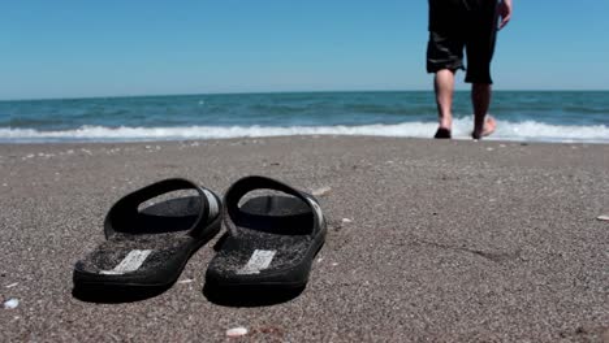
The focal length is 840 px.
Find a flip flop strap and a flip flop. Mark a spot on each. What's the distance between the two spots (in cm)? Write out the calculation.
Flip flop strap: pixel (156, 191), depth ≈ 88.8 cm
Flip flop: pixel (151, 237), depth ≈ 86.2 cm
Offset across the image ≈ 4.6 cm
Depth offset = 88.8 - 86.2 = 2.6 cm
Total distance = √(offset across the image² + depth offset²) = √(4.6² + 2.6²) = 5.3 cm
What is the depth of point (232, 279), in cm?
74.8
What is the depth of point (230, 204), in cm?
90.5
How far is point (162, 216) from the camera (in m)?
0.92
